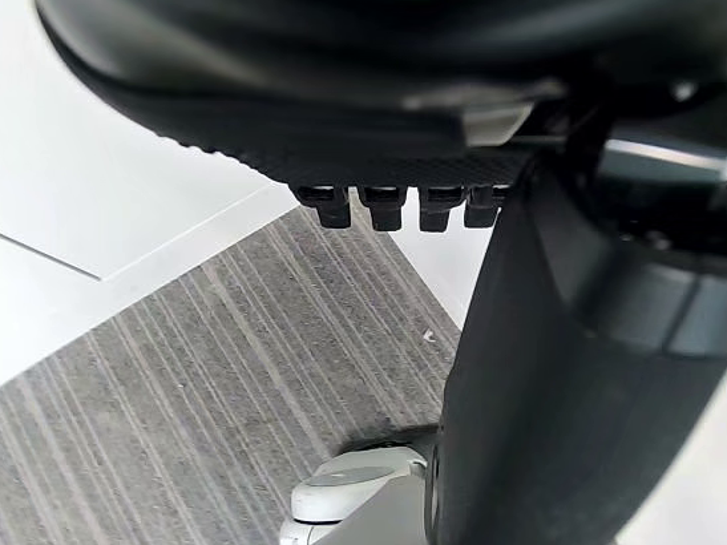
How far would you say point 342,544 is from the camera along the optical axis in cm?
9.1

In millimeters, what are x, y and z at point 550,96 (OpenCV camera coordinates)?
(22, -21, 46)

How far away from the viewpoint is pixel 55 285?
53.1 centimetres

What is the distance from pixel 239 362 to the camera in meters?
0.62

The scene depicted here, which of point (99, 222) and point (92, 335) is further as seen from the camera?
point (92, 335)

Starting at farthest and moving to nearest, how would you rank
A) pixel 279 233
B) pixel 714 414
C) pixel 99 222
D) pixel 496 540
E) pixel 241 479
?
pixel 279 233 > pixel 241 479 > pixel 99 222 > pixel 714 414 > pixel 496 540

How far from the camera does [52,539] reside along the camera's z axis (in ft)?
1.88

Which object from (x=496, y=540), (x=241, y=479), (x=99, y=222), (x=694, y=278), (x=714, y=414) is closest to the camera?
(x=694, y=278)

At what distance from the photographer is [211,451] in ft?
1.92

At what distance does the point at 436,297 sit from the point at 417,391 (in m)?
0.15

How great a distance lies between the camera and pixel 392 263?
641 millimetres

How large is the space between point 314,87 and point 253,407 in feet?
2.01

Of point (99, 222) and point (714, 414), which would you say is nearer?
point (714, 414)

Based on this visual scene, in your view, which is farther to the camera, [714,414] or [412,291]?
[412,291]

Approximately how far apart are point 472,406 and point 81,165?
47.7 centimetres

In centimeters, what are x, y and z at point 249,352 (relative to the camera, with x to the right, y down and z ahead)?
(-17.3, 12.4, 62.1)

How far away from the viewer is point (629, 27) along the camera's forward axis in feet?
0.13

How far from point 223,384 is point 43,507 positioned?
29.7cm

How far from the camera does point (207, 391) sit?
611 mm

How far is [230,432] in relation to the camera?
0.59 meters

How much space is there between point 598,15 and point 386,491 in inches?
5.71

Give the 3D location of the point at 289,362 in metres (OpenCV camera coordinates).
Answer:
(-0.112, 0.138, 0.611)

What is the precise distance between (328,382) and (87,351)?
0.37 m
